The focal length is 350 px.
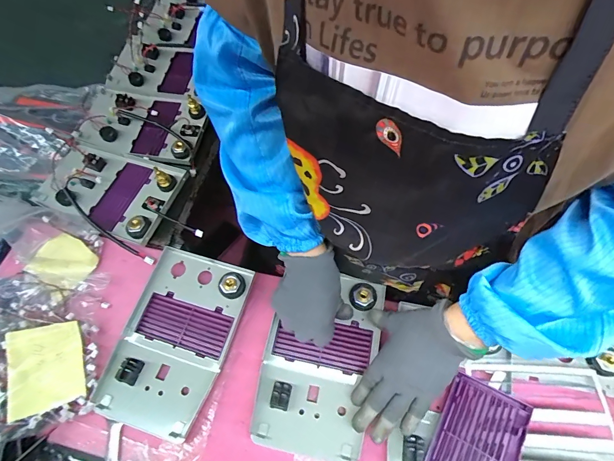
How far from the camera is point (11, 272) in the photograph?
1.934 ft

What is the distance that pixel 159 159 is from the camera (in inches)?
24.88

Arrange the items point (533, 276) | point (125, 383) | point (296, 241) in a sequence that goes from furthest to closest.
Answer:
point (125, 383), point (296, 241), point (533, 276)

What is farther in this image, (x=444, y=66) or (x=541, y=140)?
(x=541, y=140)

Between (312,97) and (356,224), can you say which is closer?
(312,97)

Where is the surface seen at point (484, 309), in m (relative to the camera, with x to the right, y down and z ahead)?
(0.160, 0.072, 0.311)

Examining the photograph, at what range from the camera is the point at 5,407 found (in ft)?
1.417

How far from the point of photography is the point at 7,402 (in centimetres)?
41.5

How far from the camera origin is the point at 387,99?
0.705 feet

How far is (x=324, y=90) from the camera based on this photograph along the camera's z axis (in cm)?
23.3

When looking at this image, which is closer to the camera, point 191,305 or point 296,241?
point 296,241

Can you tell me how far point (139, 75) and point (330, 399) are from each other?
2.383 ft

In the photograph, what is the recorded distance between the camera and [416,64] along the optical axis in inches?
7.40

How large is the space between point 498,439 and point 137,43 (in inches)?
36.13

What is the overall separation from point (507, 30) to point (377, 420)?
16.09 inches

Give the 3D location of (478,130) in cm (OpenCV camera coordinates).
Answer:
(9.8, -5.7, 19.6)

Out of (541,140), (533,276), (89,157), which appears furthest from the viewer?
(89,157)

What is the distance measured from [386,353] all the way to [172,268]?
1.110 ft

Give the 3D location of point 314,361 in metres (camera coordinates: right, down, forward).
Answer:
(0.010, 0.180, 0.476)

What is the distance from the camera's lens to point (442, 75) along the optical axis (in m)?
0.180

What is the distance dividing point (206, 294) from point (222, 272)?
0.131ft

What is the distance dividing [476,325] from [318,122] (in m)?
0.245

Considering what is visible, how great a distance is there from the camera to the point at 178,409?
453 mm
